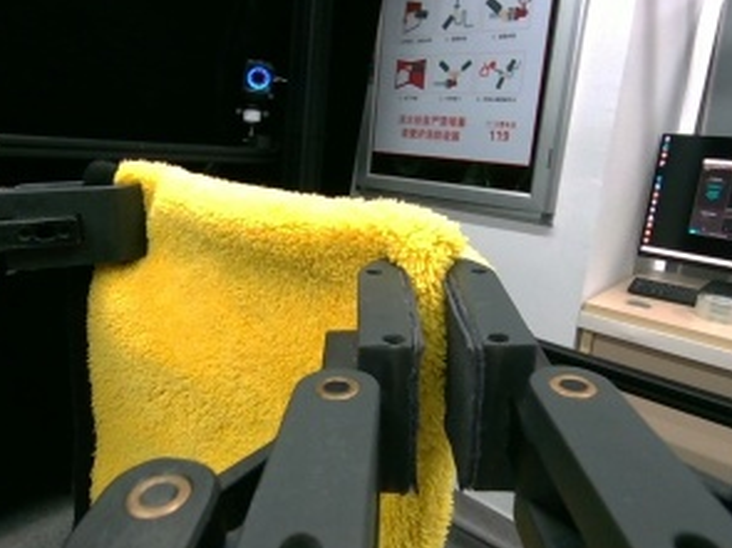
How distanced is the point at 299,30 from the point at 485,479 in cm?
148.3

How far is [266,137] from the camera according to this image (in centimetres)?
147.6

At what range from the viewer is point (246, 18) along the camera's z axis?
4.560ft

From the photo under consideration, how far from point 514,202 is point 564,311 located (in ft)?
0.98

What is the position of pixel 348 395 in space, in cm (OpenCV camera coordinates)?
(-0.2, 1.5, 6.8)

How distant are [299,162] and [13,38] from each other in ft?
2.20

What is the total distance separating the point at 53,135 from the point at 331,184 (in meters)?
0.73

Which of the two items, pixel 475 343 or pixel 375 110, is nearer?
pixel 475 343

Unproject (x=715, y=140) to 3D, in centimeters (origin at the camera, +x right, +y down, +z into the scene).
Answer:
(94.8, -36.3, 143.2)

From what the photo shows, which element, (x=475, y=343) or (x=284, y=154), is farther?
(x=284, y=154)

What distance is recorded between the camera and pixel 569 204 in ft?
4.23

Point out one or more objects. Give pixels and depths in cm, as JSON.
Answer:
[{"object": "towel", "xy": [244, 331], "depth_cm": 15.9}, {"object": "wall poster", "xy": [462, 65], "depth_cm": 141.0}]

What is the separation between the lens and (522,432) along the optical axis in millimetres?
75

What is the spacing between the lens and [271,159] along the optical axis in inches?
58.59

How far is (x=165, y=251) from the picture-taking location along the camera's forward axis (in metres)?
0.17

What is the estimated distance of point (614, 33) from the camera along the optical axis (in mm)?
1176

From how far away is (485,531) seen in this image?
61.50 inches
